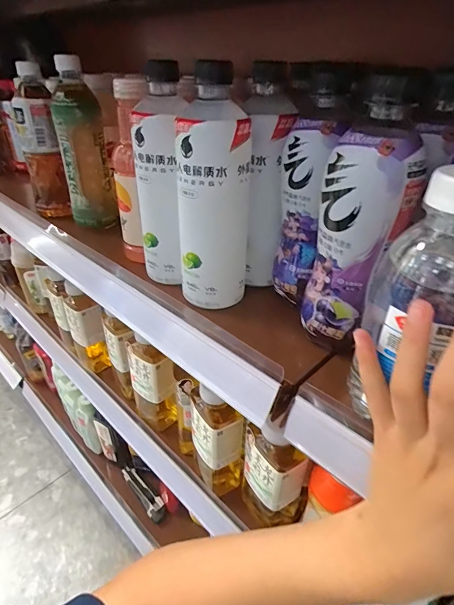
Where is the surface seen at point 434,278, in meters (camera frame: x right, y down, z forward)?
(0.113, -0.013, 0.198)

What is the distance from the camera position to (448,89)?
0.26 metres

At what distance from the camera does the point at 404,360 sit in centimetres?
18.2

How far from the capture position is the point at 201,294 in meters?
0.36

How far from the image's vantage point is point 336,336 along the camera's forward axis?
0.30 meters

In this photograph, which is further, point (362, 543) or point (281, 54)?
point (281, 54)

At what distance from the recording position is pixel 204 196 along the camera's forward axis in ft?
1.02

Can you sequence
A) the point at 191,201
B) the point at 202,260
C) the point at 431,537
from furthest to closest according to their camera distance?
the point at 202,260
the point at 191,201
the point at 431,537

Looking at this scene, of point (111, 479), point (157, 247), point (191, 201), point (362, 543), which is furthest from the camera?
point (111, 479)

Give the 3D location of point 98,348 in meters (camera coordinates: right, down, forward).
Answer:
(-0.274, 0.097, 0.778)

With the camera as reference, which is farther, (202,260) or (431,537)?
(202,260)

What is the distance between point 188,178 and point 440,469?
0.27 meters

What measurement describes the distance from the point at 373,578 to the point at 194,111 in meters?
0.34

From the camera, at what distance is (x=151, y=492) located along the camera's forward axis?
2.807 ft

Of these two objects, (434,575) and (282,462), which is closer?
(434,575)

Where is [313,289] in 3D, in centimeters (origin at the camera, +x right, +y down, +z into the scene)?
(7.1, -1.1, 30.0)

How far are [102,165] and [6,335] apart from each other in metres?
1.22

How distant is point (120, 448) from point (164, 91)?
835mm

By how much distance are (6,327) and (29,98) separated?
1125mm

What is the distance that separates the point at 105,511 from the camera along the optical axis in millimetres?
1024

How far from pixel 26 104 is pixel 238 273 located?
16.87 inches

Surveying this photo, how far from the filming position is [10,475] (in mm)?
1122

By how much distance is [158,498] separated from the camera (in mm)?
834
